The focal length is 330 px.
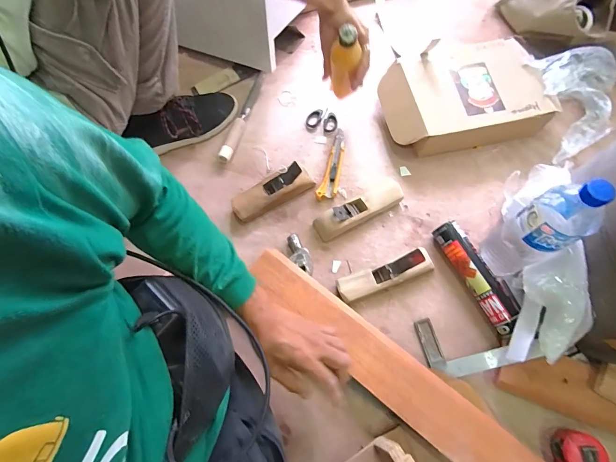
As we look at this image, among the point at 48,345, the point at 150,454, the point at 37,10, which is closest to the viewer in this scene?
the point at 48,345

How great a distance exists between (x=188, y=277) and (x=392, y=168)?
47.1cm

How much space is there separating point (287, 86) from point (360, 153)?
0.842ft

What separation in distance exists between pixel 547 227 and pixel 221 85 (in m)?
0.721

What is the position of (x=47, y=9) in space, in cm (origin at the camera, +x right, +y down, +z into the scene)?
(-32.5, -27.7, 41.4)

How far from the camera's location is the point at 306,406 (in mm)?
539

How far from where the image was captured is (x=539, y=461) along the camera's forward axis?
47.3 cm

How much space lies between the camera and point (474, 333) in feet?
1.876

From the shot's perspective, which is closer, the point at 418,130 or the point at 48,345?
the point at 48,345

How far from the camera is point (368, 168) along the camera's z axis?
2.288 feet

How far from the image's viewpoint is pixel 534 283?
479mm

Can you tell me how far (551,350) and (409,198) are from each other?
33.8 centimetres

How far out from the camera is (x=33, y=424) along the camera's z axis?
156 millimetres

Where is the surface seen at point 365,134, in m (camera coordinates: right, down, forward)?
(0.125, -0.211, 0.723)

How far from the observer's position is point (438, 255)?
2.059 feet

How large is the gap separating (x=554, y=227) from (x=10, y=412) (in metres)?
0.531

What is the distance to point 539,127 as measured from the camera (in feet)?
2.206

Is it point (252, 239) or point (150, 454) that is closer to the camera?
point (150, 454)

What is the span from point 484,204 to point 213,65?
694 mm

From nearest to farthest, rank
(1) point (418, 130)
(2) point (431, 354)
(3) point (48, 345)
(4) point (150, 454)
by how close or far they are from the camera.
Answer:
(3) point (48, 345) → (4) point (150, 454) → (2) point (431, 354) → (1) point (418, 130)

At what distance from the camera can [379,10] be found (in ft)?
2.745

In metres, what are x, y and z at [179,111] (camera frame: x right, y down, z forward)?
(-0.266, -0.248, 0.684)
